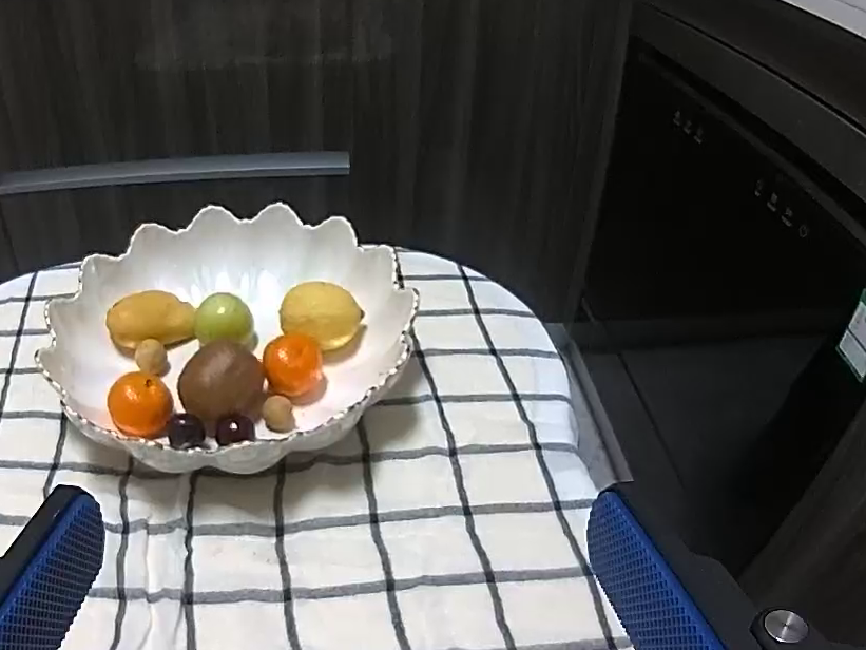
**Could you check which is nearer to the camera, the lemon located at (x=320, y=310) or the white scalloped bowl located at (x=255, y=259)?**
The lemon.

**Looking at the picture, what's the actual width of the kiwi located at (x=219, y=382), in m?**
Probably around 0.062 m.

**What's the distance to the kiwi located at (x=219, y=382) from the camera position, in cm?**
Maybe 44.0 cm.

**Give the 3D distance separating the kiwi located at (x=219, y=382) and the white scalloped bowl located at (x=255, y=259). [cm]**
It's about 17.7 cm.

